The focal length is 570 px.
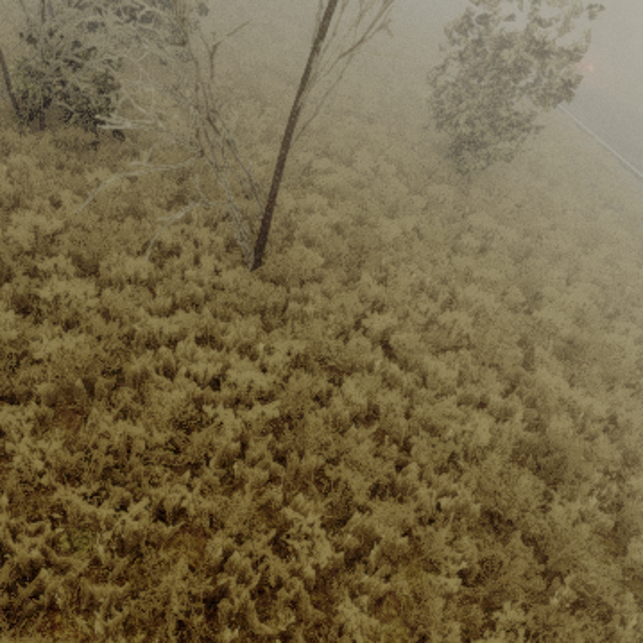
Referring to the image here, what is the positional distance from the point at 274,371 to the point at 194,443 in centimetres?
178

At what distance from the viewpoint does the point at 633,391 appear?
9148mm

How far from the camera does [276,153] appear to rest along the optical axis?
12579 mm

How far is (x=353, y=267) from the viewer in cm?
996

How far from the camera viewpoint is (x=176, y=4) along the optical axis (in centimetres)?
646

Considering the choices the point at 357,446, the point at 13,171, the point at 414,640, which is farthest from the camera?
the point at 13,171

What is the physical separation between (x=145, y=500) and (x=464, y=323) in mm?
5535

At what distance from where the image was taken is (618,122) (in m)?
26.9

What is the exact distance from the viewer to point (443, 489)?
22.3ft

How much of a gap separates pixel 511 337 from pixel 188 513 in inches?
231

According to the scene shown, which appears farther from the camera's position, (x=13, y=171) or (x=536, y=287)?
(x=536, y=287)

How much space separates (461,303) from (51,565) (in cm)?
716

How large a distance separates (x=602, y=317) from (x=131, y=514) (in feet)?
28.8

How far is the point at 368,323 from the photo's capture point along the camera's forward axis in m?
8.55

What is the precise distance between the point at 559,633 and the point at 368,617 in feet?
5.85

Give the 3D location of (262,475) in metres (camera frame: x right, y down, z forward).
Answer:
(-0.62, 1.62, 6.27)

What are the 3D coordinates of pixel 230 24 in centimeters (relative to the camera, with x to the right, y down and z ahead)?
(-343, -1128, 2102)

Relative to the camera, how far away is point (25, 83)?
10.2 m

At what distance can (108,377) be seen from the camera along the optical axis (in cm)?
706

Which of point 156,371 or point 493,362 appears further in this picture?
point 493,362

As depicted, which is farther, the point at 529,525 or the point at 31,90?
the point at 31,90

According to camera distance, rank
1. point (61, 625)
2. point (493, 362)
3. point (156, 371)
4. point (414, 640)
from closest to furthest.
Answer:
point (61, 625), point (414, 640), point (156, 371), point (493, 362)

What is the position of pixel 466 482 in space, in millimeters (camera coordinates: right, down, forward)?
(1727, 1879, 6870)
